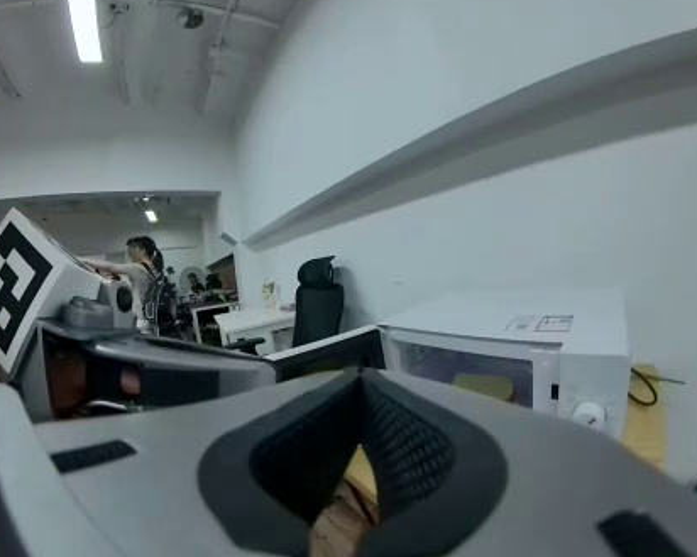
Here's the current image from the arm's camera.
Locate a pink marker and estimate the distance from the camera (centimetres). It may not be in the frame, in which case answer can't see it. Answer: can't see it
